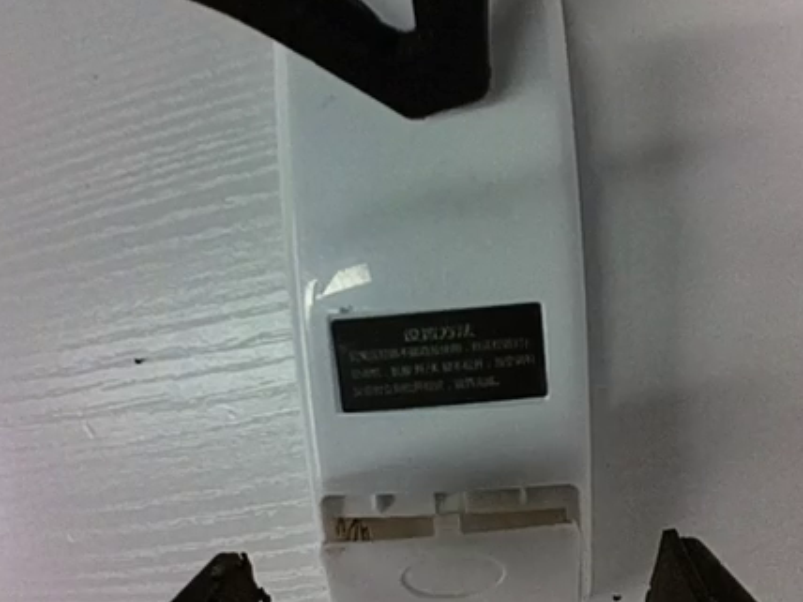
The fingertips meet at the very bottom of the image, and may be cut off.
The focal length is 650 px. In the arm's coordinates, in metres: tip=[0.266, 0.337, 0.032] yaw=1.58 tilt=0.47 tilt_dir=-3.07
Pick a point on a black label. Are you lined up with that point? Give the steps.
Black label: pixel (454, 357)
Spot straight below the gripper: (450, 540)
Error right in the image ~ 0.001 m
Error up in the image ~ 0.036 m
Image right, in the arm's axes = (cos(yaw), sin(yaw)) = (cos(1.58), sin(1.58)) = (-0.009, 1.000)
Image up, in the arm's axes = (-sin(yaw), cos(yaw)) = (-1.000, -0.009)
Move = error right * image right + error up * image up = 0.001 * (-0.009, 1.000) + 0.036 * (-1.000, -0.009) = (-0.036, 0.001) m
New position = tip + move = (0.266, 0.337) + (-0.036, 0.001) = (0.230, 0.338) m
Distance to move = sqrt((-0.036)**2 + 0.001**2) = 0.036 m
Lined up (within 0.02 m)? 0.036 >= 0.02, so no
